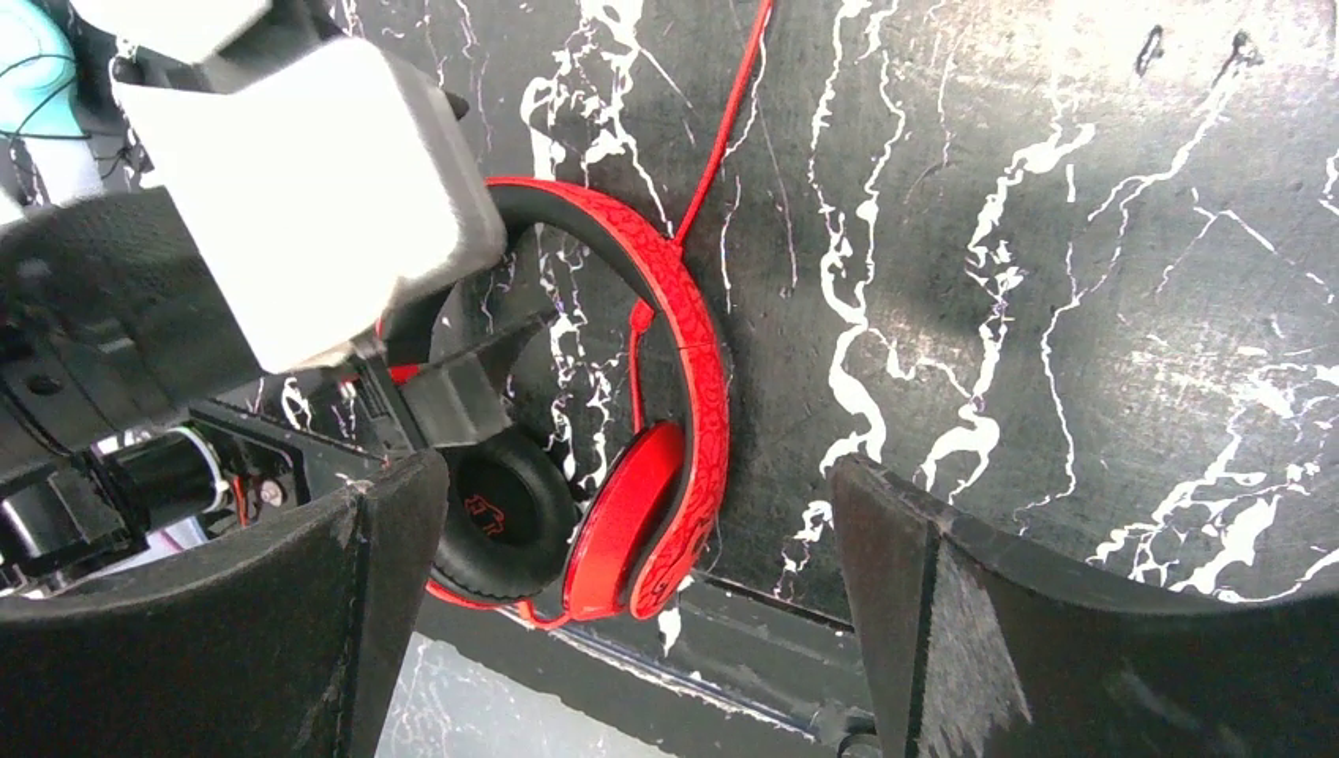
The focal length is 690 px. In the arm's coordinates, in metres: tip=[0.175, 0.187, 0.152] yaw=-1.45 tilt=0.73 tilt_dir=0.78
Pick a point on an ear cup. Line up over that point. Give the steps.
Ear cup: at (513, 514)
Going straight down, the gripper lands at: (820, 332)
Gap right in the image: about -0.133 m
Gap up in the image: about -0.096 m
Image right, in the arm's axes = (cos(yaw), sin(yaw)) = (cos(-1.45), sin(-1.45)) = (0.121, -0.993)
Image up, in the arm's axes = (-sin(yaw), cos(yaw)) = (0.993, 0.121)
Move = gap right * image right + gap up * image up = -0.133 * (0.121, -0.993) + (-0.096) * (0.993, 0.121) = (-0.111, 0.120) m
Target = tip + move = (0.175, 0.187) + (-0.111, 0.120) = (0.064, 0.307) m
Distance to move = sqrt((-0.111)^2 + 0.120^2) = 0.163 m
Already lined up (within 0.02 m)? 0.163 >= 0.02, so no
